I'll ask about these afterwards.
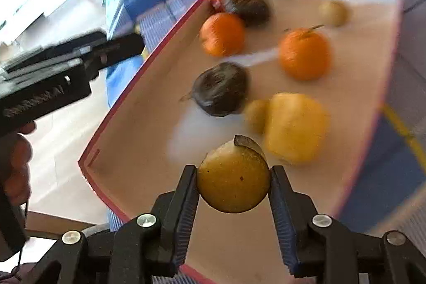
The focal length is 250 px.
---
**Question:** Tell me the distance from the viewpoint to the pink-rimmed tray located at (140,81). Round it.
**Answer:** 22 cm

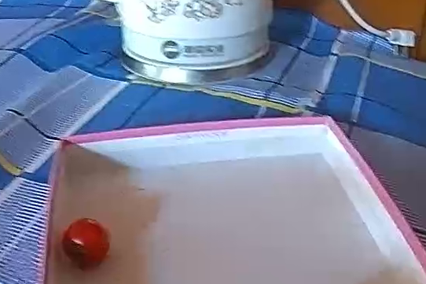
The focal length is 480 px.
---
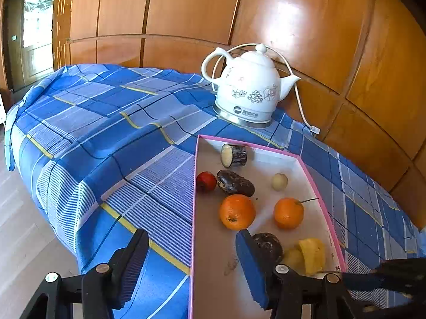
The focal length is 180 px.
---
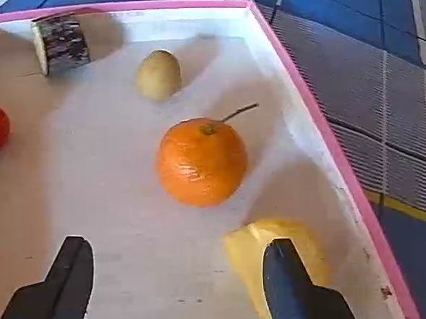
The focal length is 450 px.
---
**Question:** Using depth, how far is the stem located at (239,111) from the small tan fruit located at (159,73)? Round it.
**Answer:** 5 cm

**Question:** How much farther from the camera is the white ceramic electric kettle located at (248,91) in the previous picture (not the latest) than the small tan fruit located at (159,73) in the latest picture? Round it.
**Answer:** 9 cm

